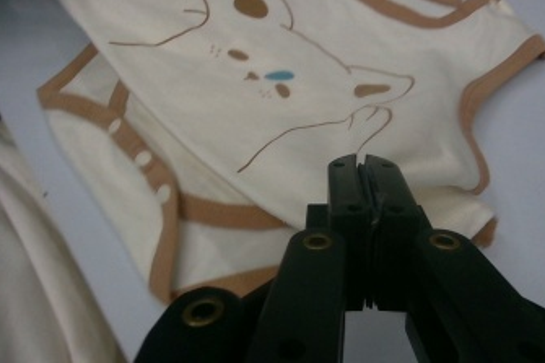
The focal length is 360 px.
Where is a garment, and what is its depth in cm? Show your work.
Position in the image: (288, 70)
Endpoints: (46, 86), (477, 108)
Size in pixels = sqrt((477 - 46)^2 + (108 - 86)^2) = 432 px
Real size: about 25.8 cm
Distance = focal length * real size / size in pixels = 360 * 25.8 / 432 = 21.5 cm
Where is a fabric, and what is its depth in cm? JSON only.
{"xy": [44, 326], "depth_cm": 17.5}
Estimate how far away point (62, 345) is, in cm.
17.2
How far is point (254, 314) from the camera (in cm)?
6.2
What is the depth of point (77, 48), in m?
0.24
